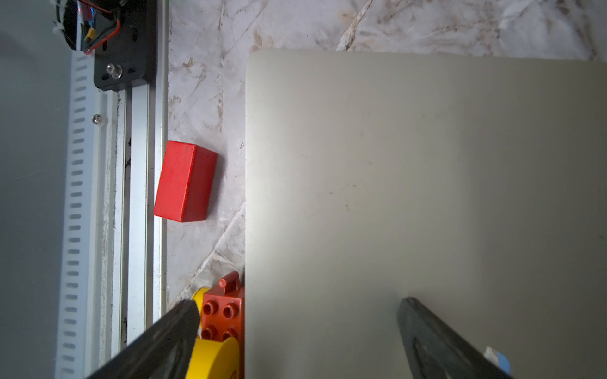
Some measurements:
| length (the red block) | 5.7 cm |
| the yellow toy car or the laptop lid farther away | the yellow toy car |
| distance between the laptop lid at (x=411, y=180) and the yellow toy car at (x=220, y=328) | 15.2 cm |
